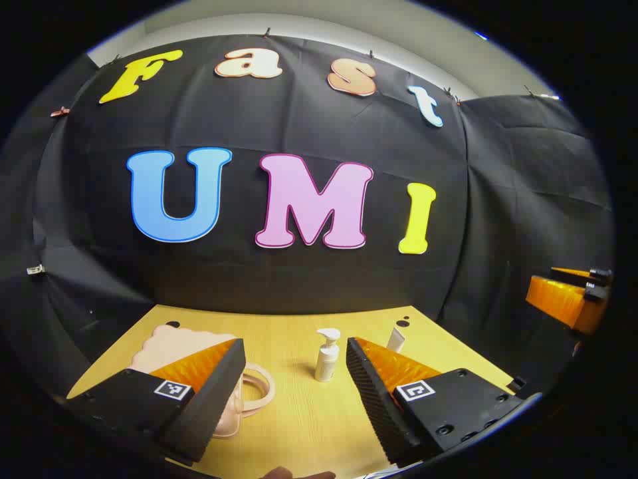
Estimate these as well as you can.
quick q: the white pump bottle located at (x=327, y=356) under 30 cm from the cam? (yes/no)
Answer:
no
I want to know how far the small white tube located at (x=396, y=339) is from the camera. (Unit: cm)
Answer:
42.6
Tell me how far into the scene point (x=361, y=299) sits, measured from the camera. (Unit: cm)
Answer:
77.3
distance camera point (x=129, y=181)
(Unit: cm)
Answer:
44.9
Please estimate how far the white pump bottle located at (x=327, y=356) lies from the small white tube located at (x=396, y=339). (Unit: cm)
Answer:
16.6
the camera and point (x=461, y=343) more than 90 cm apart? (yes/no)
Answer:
no
